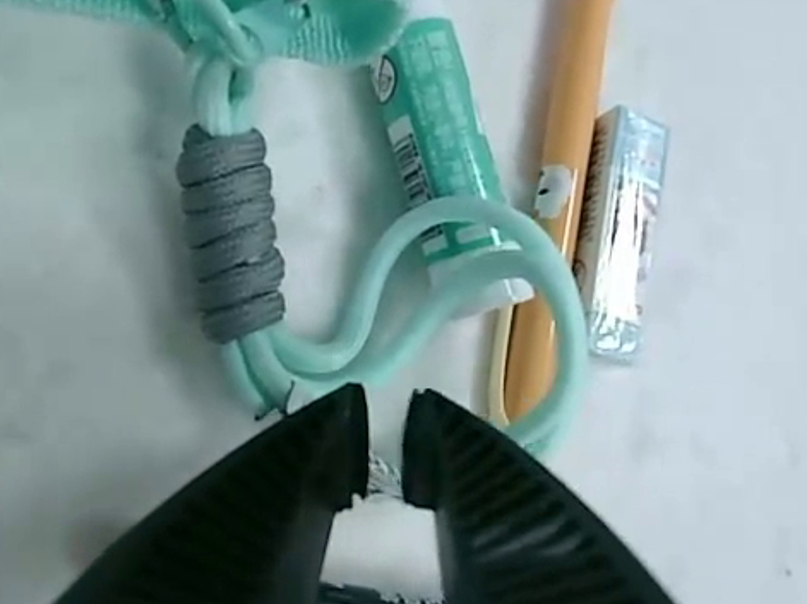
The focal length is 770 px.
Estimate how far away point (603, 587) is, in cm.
8.8
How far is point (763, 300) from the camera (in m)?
0.210
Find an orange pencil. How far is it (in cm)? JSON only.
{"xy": [567, 154], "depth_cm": 17.5}
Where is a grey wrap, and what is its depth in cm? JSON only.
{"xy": [232, 230], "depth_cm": 12.7}
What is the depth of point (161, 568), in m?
0.091
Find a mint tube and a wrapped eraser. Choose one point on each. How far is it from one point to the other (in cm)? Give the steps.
Mint tube: pixel (439, 118), depth ≈ 14.9 cm
Wrapped eraser: pixel (629, 230), depth ≈ 17.4 cm
Difference in the image plane ≈ 4.8 cm
Depth difference = 17.4 - 14.9 = 2.5 cm
Straight-line distance = sqrt(difference in the image plane^2 + depth difference^2) = sqrt(4.8^2 + 2.5^2) = 5.4 cm
